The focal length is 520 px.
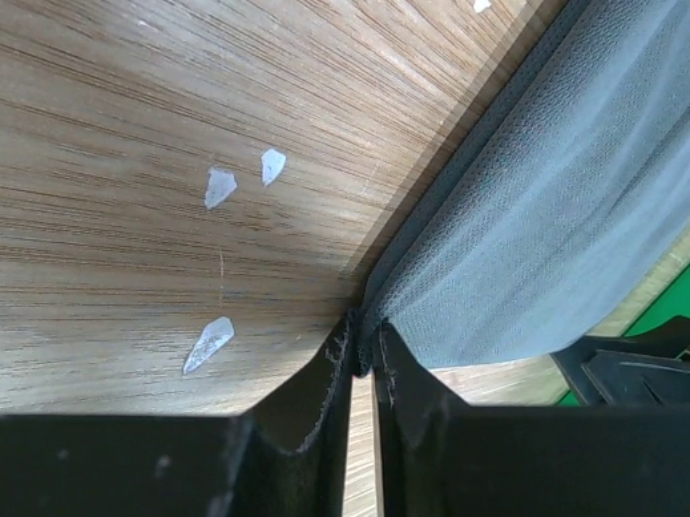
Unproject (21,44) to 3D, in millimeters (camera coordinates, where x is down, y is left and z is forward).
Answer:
(-24, 37, 62)

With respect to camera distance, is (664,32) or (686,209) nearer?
(664,32)

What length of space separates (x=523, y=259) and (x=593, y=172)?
3.8 centimetres

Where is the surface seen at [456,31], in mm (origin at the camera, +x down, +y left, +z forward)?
(-45, -22, 102)

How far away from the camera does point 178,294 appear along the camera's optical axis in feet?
0.33

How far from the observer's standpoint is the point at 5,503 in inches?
1.23

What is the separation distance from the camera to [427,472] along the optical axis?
0.04 m

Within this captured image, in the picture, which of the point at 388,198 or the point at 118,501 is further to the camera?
the point at 388,198

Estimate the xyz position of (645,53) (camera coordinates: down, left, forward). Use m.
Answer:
(-0.059, -0.086, 0.144)

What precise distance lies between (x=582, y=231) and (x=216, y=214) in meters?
0.16

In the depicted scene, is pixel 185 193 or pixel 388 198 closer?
pixel 185 193

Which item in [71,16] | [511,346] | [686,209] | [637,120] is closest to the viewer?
[71,16]

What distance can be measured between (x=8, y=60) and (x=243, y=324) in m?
0.07

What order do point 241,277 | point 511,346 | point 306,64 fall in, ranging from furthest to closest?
point 511,346 > point 241,277 > point 306,64

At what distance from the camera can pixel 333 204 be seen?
0.370 feet

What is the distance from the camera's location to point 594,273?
0.24 m

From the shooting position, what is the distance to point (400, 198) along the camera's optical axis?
127mm

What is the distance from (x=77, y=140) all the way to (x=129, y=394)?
6.0 centimetres

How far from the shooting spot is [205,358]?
119 millimetres

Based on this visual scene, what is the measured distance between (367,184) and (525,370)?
10.75 inches

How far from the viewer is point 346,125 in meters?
0.10

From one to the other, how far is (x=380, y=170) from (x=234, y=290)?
41mm

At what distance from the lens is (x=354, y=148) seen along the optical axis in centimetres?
10.6
